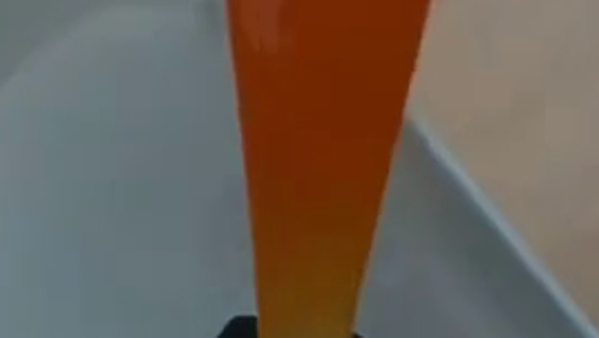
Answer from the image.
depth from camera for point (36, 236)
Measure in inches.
Approx. 5.2in
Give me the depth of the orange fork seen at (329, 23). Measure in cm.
Approx. 7.3cm
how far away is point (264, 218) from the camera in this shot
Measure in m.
Approx. 0.082m
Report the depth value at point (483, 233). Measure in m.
Approx. 0.135m
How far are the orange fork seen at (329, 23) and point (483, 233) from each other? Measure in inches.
Approx. 2.9in
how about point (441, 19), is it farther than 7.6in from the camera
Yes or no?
No
